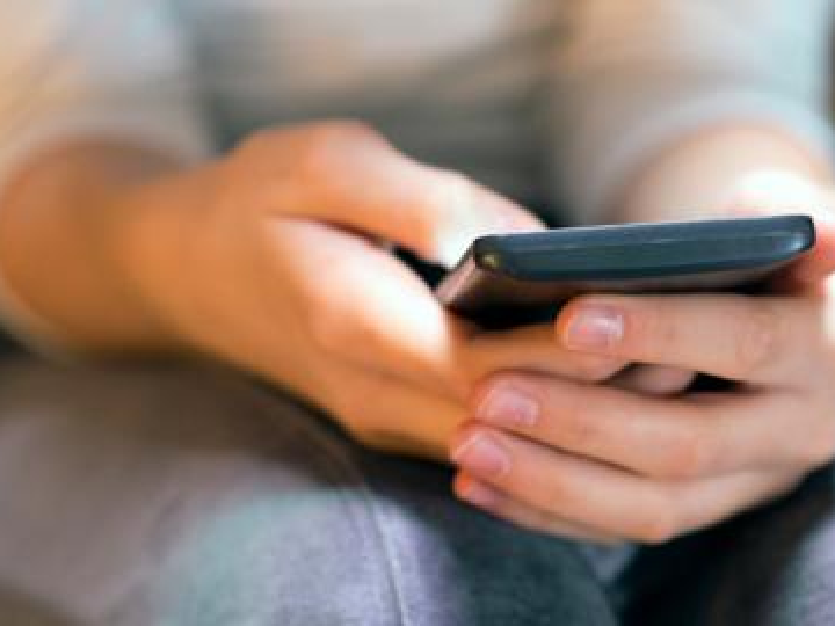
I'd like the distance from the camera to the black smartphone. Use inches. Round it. 16 inches
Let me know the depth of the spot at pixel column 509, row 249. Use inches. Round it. 16 inches
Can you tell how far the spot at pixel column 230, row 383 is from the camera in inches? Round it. 21 inches
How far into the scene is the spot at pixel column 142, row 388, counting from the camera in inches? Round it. 21 inches
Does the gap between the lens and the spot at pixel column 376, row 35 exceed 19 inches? yes
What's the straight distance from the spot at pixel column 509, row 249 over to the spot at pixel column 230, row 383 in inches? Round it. 6 inches
